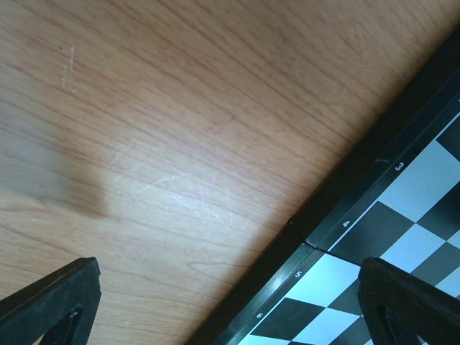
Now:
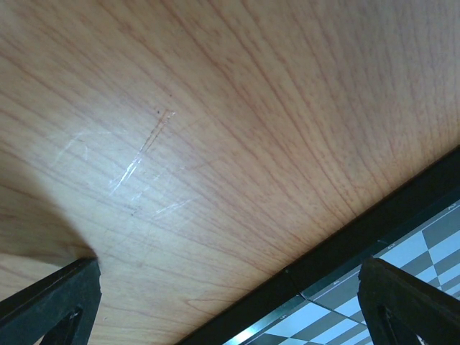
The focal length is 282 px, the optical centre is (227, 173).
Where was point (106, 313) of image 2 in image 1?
[111, 277]
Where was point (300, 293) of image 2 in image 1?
[305, 241]
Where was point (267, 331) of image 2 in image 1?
[286, 295]
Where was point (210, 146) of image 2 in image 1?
[127, 76]
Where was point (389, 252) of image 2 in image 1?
[404, 177]
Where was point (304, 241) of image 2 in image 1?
[298, 183]
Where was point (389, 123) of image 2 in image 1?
[327, 13]
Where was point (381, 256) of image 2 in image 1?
[393, 182]
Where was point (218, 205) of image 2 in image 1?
[167, 143]
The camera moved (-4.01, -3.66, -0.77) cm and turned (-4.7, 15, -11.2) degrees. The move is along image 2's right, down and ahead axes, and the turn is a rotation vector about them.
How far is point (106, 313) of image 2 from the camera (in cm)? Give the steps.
In image 1: (111, 277)
Lens distortion: small
Without the rotation = (111, 277) rotated by (4.7, -15, 11.2) degrees = (-3, 231)
Disparity in x = -3 - 106 = -109 px
Pixels from centre = -3 - 227 = -230 px
Depth = (focal length * move right - pixels from centre * move ahead) / disparity = (282 * (-4.01) - (-230) * (-0.77)) / (-109) = (-1130.82 - 177.1) / (-109) = -1307.92 / (-109) = 12.0 cm
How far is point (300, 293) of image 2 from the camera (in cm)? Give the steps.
In image 1: (305, 241)
Lens distortion: small
Without the rotation = (305, 241) rotated by (4.7, -15, 11.2) degrees = (217, 221)
Disparity in x = 217 - 300 = -83 px
Pixels from centre = 217 - 227 = -10 px
Depth = (focal length * move right - pixels from centre * move ahead) / disparity = (282 * (-4.01) - (-10) * (-0.77)) / (-83) = (-1130.82 - 7.7) / (-83) = -1138.52 / (-83) = 13.7 cm
